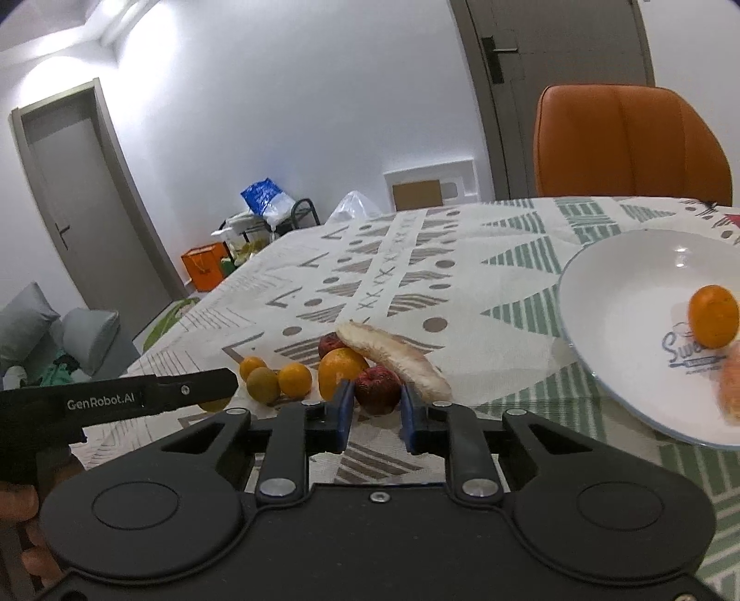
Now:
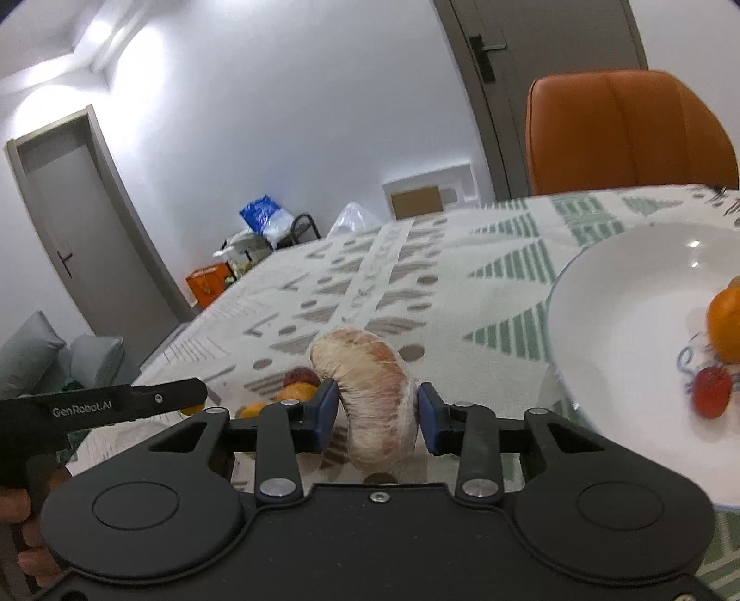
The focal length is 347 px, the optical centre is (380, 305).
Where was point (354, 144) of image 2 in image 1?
[360, 133]
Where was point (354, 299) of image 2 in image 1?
[376, 277]
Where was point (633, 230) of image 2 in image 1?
[629, 233]
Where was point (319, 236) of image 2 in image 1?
[318, 221]
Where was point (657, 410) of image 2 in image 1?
[646, 378]
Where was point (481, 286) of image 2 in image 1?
[495, 271]
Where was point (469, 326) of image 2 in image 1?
[487, 303]
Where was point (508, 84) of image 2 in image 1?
[515, 86]
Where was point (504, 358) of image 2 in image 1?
[518, 331]
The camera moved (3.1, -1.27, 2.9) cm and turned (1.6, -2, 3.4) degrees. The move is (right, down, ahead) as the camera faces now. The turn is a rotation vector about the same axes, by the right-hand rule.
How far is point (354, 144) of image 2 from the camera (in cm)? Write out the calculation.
Match in image 1: (360, 133)
Lens distortion: too large to triangulate
Depth by eye ~ 158.3 cm
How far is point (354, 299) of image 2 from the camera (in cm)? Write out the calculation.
Match in image 1: (376, 277)
Lens distortion: small
Without the rotation = (376, 277) rotated by (-1.6, 2, -3.4) degrees = (387, 287)
Shift in x = 387 - 354 = 33 px
Pixels from centre = 387 - 380 = 7 px
Depth = (focal length * move right - pixels from centre * move ahead) / shift = (347 * 3.1 - 7 * 2.9) / 33 = (1075.7 - 20.3) / 33 = 1055.4 / 33 = 32.0 cm
